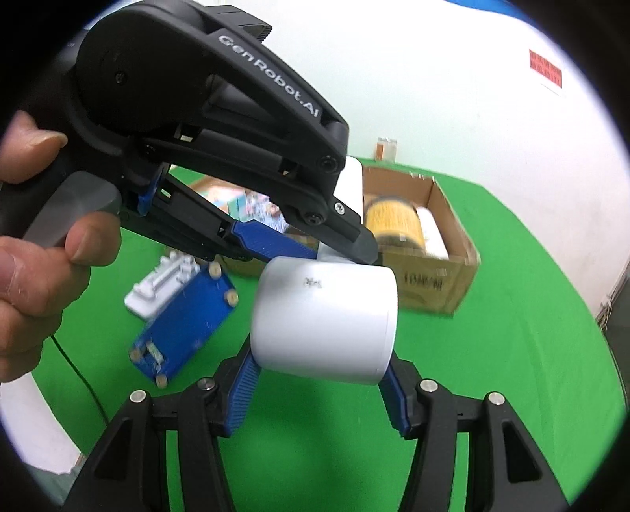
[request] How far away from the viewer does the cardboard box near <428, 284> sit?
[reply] 8.7 in.
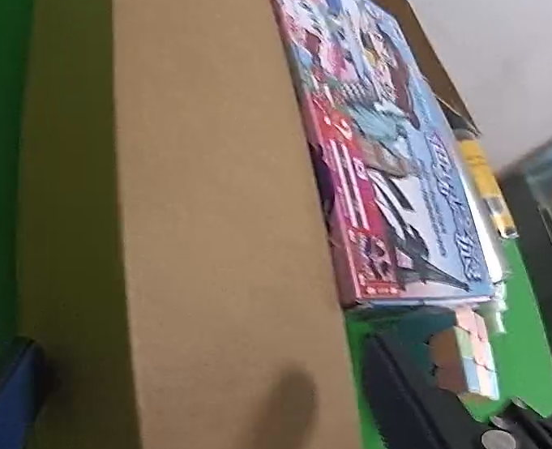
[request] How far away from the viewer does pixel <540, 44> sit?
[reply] 73.8 in.
